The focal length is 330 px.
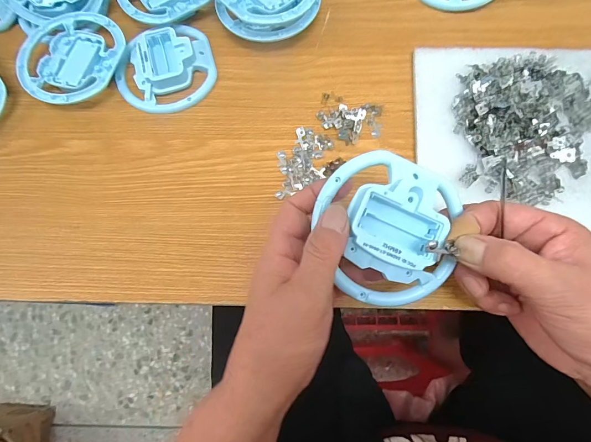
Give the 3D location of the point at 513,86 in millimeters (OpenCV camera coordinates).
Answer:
(193, -119, 294)

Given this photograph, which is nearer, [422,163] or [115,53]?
[422,163]

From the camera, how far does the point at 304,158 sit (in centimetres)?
30.6

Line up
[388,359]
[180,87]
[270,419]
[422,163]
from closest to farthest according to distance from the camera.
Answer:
[270,419], [422,163], [180,87], [388,359]

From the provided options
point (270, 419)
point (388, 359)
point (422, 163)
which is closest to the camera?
point (270, 419)

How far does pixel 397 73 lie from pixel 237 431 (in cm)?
33.4

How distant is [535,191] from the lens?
0.923 ft

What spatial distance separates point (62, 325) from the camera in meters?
1.07

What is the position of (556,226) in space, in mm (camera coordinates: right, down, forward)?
(156, 3, 199)

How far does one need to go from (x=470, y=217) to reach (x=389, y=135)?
0.13m

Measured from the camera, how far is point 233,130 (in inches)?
12.63

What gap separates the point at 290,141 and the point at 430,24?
200mm

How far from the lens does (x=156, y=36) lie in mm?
334

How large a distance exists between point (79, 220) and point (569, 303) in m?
0.37

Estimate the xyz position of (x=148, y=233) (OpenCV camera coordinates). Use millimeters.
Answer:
(-131, 12, 296)

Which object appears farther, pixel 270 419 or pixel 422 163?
pixel 422 163

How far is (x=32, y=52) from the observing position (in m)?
0.34

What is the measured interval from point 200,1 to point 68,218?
257 millimetres

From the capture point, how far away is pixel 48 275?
0.29 meters

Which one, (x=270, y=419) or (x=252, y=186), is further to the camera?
(x=252, y=186)

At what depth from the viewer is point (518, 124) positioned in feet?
0.94

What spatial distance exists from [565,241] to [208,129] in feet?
0.96

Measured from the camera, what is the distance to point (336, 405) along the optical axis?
1.118 ft
